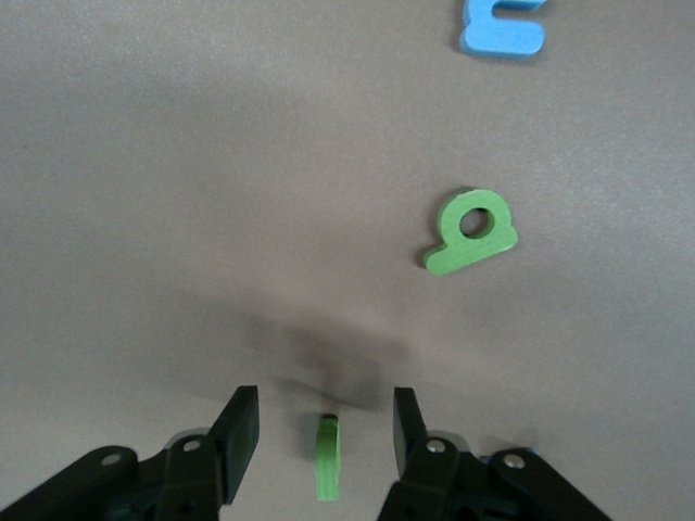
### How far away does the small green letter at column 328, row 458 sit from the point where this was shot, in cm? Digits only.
15.4

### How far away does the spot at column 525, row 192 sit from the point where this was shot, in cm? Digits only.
14.5

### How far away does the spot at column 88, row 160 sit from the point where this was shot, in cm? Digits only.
14.8

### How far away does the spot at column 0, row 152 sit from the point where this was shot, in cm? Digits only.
14.9

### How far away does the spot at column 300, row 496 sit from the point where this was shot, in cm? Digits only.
18.3

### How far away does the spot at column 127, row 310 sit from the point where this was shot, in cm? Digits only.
16.3

